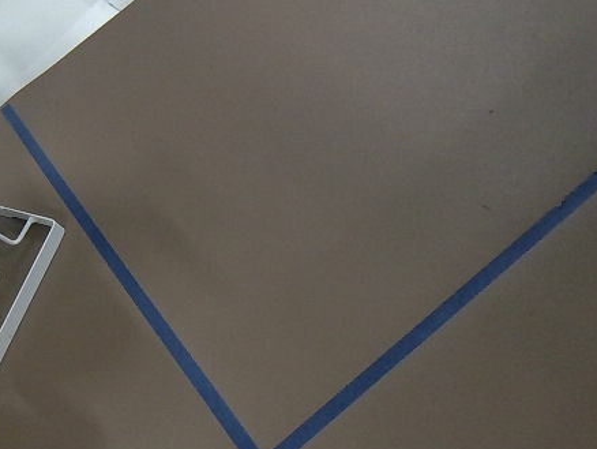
How far into the scene is the spot at 186,135, counting from the camera?
A. 0.486 meters
B. 0.140 meters
C. 0.261 meters
-> A. 0.486 meters
How far into the scene is the spot at 319,83, counting from the camera?
A. 0.478 meters
B. 0.743 meters
C. 1.155 meters
-> A. 0.478 meters
How far into the scene is the spot at 498,247, counting from the camera?
A. 0.226 meters
B. 0.386 meters
-> B. 0.386 meters
How far into the scene is the spot at 292,299, counting from the camera?
A. 0.207 meters
B. 0.401 meters
C. 0.107 meters
D. 0.055 meters
-> B. 0.401 meters
How far into the scene is the spot at 473,314, counting from the camera?
A. 3.716 meters
B. 0.799 meters
C. 0.370 meters
D. 1.723 meters
-> C. 0.370 meters
How far into the scene is the spot at 496,138, counting from the camera?
A. 0.421 meters
B. 0.826 meters
-> A. 0.421 meters
Find the distance between the spot at 291,386 and the camera.
A. 0.375 meters
B. 0.573 meters
C. 0.876 meters
D. 1.339 meters
-> A. 0.375 meters
